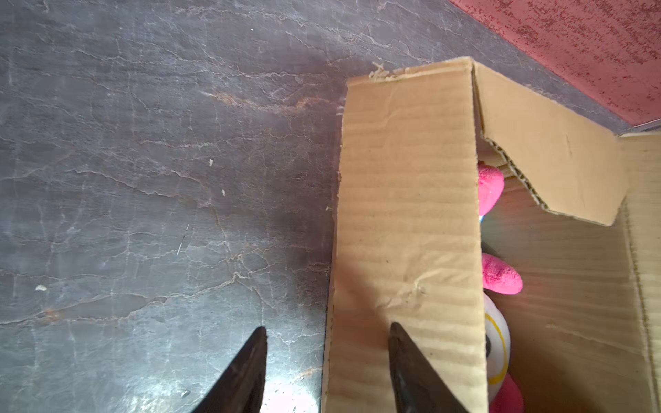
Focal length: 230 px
<question>How far do you reckon the surface at x=550, y=164 is from the surface at x=354, y=318 in metres? Round it. Format: JSON</question>
<answer>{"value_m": 0.12}</answer>
<question>Any idea how far the surface at x=366, y=43 is from the surface at x=437, y=331 in metres? Round it. Format: JSON</question>
<answer>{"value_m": 0.33}</answer>
<question>Which one is closer to the lens, the surface at x=412, y=333 or the surface at x=366, y=43, in this image? Format: JSON</question>
<answer>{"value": "surface at x=412, y=333"}</answer>
<question>Of the surface at x=550, y=164 and the surface at x=330, y=23, which one is farther from the camera? Format: JSON</question>
<answer>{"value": "surface at x=330, y=23"}</answer>
